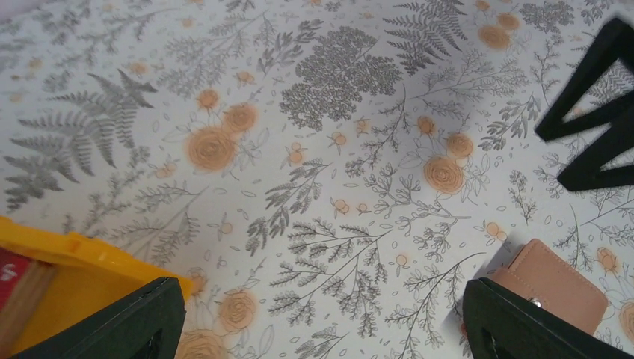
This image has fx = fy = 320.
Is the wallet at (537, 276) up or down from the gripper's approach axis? Go down.
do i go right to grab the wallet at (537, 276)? yes
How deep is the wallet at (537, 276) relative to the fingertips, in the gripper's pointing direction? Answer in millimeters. Around 132 millimeters to go.
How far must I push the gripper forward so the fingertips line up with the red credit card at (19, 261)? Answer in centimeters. Looks like 9.4 centimeters.
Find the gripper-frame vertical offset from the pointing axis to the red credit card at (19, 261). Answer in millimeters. The gripper should go 67 millimeters down.
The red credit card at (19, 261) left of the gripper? yes
